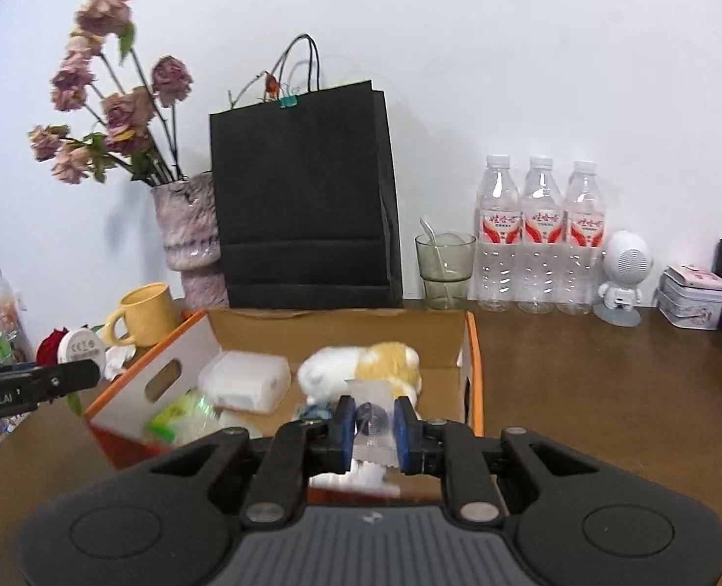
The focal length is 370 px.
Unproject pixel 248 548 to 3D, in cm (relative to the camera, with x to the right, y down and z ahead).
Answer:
(-1.8, 3.8, 4.3)

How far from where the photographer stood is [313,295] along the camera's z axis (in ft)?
1.684

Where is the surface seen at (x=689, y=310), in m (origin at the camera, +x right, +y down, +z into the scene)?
(0.500, 0.016, 0.387)

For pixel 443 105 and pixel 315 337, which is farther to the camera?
pixel 443 105

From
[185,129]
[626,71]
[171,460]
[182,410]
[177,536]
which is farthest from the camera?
[185,129]

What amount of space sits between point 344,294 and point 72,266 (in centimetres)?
92.4

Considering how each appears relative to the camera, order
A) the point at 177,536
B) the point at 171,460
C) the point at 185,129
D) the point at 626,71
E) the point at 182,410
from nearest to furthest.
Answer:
the point at 177,536, the point at 171,460, the point at 182,410, the point at 626,71, the point at 185,129

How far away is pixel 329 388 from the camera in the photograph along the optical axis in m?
0.341

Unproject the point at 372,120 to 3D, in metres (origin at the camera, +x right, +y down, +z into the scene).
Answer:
(0.012, -0.204, 0.399)

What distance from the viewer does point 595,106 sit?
403mm

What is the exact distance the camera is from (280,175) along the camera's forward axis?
18.24 inches

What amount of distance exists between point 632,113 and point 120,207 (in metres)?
1.022

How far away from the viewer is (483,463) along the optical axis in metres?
0.070

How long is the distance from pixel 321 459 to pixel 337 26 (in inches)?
23.28

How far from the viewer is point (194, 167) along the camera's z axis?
61.8cm

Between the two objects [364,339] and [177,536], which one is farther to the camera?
[364,339]

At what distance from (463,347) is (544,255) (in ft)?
0.678

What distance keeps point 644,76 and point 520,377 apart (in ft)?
1.638

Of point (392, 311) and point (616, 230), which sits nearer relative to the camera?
point (392, 311)

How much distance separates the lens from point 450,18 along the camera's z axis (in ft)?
1.352

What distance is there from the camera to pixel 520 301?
513mm

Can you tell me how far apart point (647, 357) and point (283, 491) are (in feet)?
1.598

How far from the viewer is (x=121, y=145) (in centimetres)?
40.5
